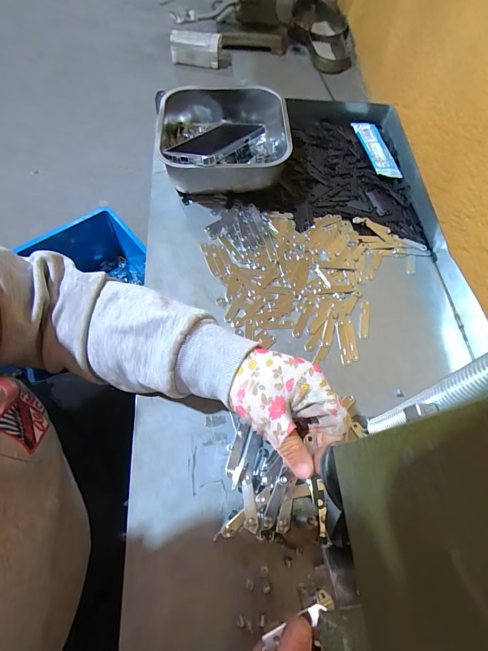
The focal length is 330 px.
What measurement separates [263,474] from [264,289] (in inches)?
8.35

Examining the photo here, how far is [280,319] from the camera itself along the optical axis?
1.304 feet

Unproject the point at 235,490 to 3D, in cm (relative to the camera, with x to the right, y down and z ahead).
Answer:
(-0.8, 15.5, 30.9)

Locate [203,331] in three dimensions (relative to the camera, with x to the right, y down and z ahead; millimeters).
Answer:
(-35, 5, 286)

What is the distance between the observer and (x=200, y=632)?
26.5 centimetres

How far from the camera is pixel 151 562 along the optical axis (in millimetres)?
280

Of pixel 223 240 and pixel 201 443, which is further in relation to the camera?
pixel 223 240

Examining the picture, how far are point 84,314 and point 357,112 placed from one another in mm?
553

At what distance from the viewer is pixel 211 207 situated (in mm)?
469

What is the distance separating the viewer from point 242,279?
0.414 m

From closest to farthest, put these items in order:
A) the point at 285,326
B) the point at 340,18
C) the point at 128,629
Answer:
the point at 128,629 → the point at 285,326 → the point at 340,18

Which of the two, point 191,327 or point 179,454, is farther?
point 179,454

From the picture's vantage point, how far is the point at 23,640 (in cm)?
23.6

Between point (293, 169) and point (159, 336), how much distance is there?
1.168ft

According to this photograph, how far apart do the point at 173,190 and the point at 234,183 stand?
0.090 metres

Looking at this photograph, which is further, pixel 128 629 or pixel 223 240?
pixel 223 240

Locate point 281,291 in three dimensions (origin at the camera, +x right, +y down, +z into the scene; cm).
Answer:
(4.7, -4.3, 41.4)

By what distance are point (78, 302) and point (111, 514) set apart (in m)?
0.284

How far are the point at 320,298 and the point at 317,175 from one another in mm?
212

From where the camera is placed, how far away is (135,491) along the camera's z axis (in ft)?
0.995

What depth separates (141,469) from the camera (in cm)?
31.2

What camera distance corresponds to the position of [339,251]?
0.449 meters

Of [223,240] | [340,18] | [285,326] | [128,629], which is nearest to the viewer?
[128,629]
